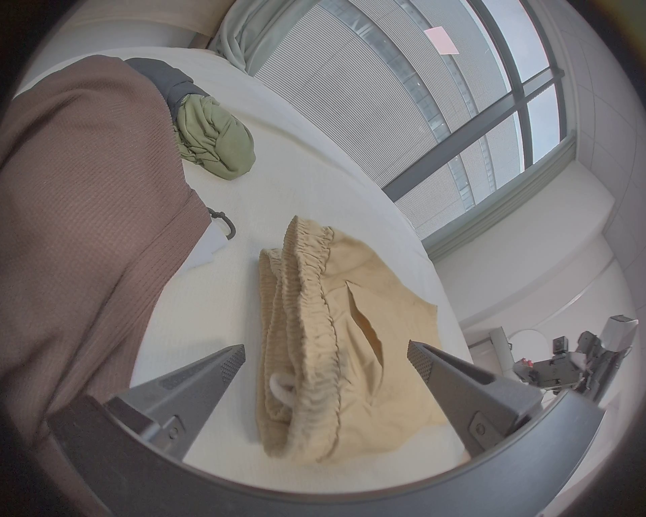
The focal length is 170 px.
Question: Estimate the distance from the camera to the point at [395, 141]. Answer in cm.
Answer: 111.8cm

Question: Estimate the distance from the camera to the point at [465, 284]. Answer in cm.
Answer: 156.8cm

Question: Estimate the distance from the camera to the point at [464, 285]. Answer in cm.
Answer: 158.0cm

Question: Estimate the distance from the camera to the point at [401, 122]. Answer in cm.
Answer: 97.4cm

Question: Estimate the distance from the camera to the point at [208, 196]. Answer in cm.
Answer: 14.6cm

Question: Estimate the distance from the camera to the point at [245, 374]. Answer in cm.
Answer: 9.5cm

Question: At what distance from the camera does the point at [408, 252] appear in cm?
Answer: 66.1cm

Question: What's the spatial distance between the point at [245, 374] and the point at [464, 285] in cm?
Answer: 219.4cm

